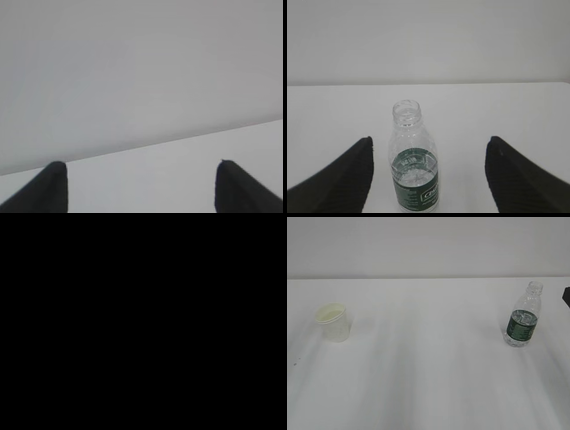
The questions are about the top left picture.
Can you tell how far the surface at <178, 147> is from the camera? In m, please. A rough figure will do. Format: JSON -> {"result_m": 0.58}
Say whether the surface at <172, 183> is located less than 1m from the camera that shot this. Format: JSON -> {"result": true}
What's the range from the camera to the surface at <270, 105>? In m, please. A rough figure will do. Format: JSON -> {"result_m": 0.62}
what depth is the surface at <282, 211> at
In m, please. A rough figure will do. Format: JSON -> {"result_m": 0.08}
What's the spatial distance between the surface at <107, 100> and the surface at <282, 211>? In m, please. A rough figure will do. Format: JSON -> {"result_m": 0.48}
